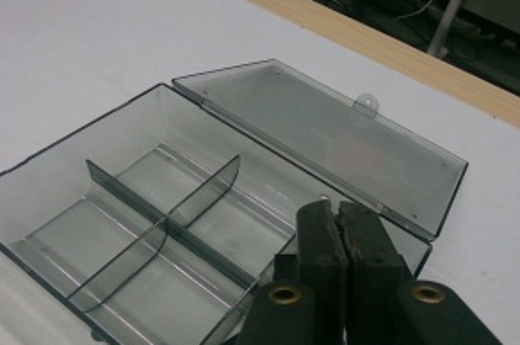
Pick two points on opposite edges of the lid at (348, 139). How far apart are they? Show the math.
Real span ≈ 19.7 cm
Opposite edges: (230, 68), (451, 201)
Apparent span = √((451 - 230)² + (201 - 68)²) = 258 px
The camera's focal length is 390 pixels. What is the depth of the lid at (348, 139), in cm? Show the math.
Depth = focal length × real span / apparent span = 390 × 19.7 / 258 = 29.8 cm
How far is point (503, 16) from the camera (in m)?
1.410
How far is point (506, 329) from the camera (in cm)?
22.0
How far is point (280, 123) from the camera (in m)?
0.291
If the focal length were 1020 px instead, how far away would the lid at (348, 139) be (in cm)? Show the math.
Depth = focal length × real span / apparent span = 1020 × 19.7 / 258 = 77.9 cm
